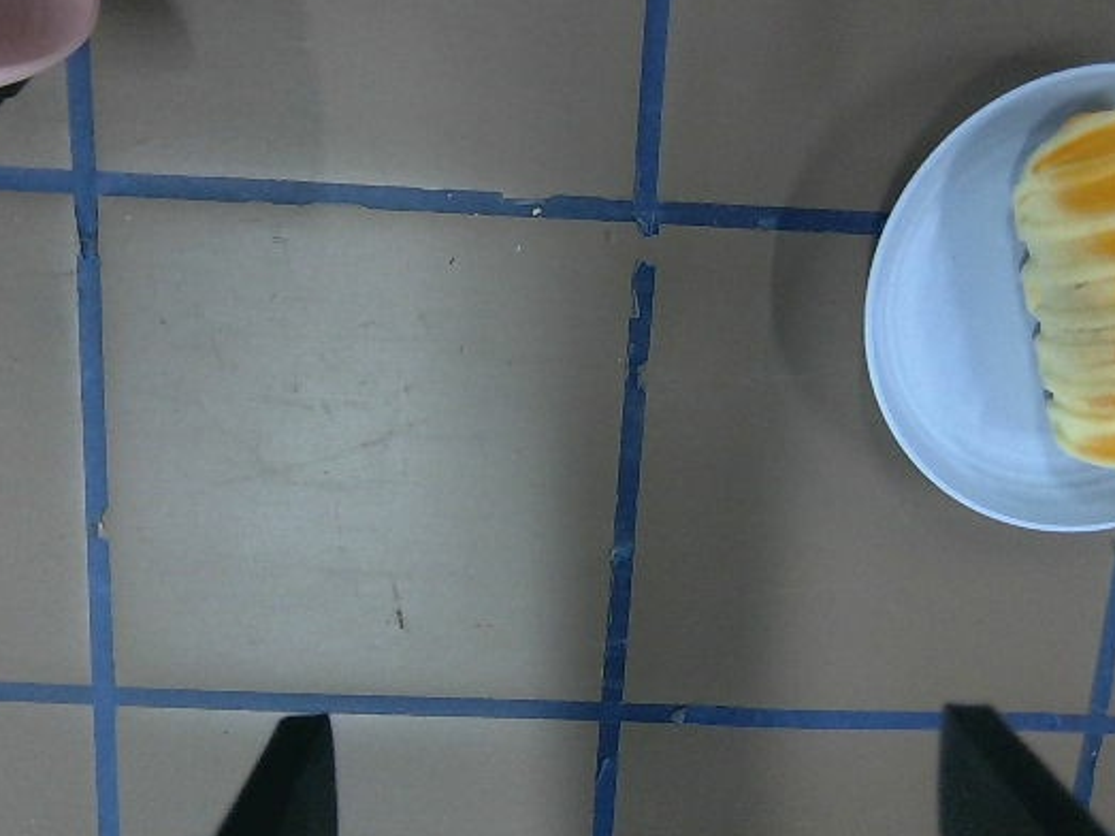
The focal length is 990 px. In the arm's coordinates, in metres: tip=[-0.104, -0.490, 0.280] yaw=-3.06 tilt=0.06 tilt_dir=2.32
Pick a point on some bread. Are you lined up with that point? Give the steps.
Bread: at (1103, 203)
Going straight down, the gripper lands at: (557, 401)
Offset right in the picture ≈ 0.216 m
Offset up in the picture ≈ 0.085 m
Picture right, in the arm's axes = (cos(yaw), sin(yaw)) = (cos(-3.06), sin(-3.06)) = (-0.997, -0.082)
Picture up, in the arm's axes = (-sin(yaw), cos(yaw)) = (0.082, -0.997)
Move = offset right × picture right + offset up × picture up = 0.216 × (-0.997, -0.082) + 0.085 × (0.082, -0.997) = (-0.208, -0.102) m
Goal = tip + move = (-0.104, -0.490) + (-0.208, -0.102) = (-0.312, -0.592) m
Length of the move = √((-0.208)² + (-0.102)²) = 0.232 m
Lined up (within 0.02 m)? 0.232 ≥ 0.02, so no
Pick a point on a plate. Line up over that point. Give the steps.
Plate: at (945, 320)
Going straight down, the gripper lands at: (557, 401)
Offset right in the picture ≈ 0.172 m
Offset up in the picture ≈ 0.034 m
Picture right, in the arm's axes = (cos(yaw), sin(yaw)) = (cos(-3.06), sin(-3.06)) = (-0.997, -0.082)
Picture up, in the arm's axes = (-sin(yaw), cos(yaw)) = (0.082, -0.997)
Move = offset right × picture right + offset up × picture up = 0.172 × (-0.997, -0.082) + 0.034 × (0.082, -0.997) = (-0.169, -0.048) m
Goal = tip + move = (-0.104, -0.490) + (-0.169, -0.048) = (-0.273, -0.538) m
Length of the move = √((-0.169)² + (-0.048)²) = 0.176 m
Lined up already (within 0.02 m)? 0.176 ≥ 0.02, so no
